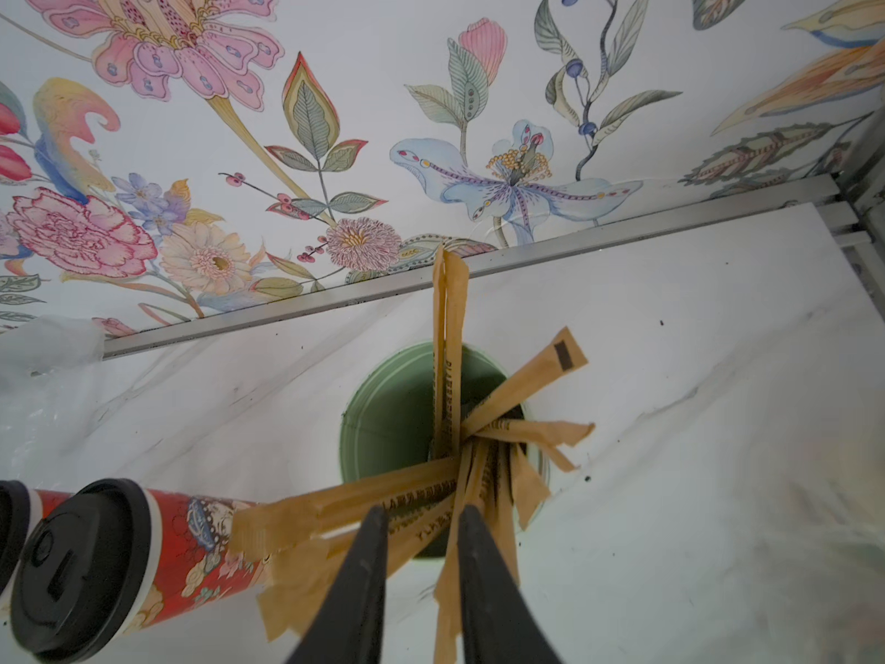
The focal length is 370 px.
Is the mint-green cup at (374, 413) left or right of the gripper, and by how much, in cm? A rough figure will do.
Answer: To be in line with the mint-green cup at (374, 413), the fingertips should slide 3 cm to the left.
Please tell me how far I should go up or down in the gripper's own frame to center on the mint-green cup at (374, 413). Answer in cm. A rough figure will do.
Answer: In the gripper's own frame, the vertical correction needed to align with the mint-green cup at (374, 413) is 6 cm down.
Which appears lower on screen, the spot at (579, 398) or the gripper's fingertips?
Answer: In the 2D image, the gripper's fingertips appear lower than the spot at (579, 398).
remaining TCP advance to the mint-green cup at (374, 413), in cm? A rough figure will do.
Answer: The fingertips would come level with the mint-green cup at (374, 413) after a forward move of 11 cm.
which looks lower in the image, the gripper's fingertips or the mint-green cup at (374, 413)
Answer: In the image, the gripper's fingertips appear lower than the mint-green cup at (374, 413).
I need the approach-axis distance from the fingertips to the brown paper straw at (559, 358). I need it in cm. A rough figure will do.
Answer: The along-axis distance from the fingertips to the brown paper straw at (559, 358) works out to 6 cm.
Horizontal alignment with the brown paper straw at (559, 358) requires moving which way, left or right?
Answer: For alignment with the brown paper straw at (559, 358), the direction of travel is right.
